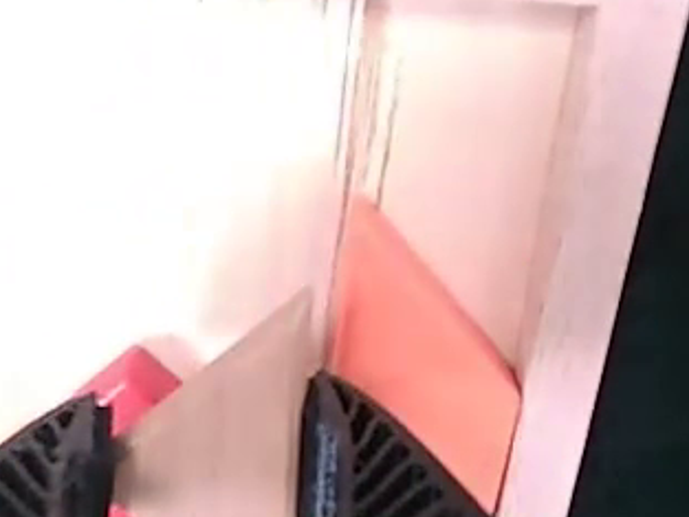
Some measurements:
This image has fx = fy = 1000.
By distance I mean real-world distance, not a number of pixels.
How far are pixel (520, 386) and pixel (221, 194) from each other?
5.1 centimetres
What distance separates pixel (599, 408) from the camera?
15.2 centimetres
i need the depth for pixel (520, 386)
14.4 centimetres
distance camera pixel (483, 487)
15.1 centimetres
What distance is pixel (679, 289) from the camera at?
14.4 centimetres
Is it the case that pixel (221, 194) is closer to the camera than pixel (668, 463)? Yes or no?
yes
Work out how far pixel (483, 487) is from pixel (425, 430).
1.4 centimetres
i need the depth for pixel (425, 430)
14.4 centimetres
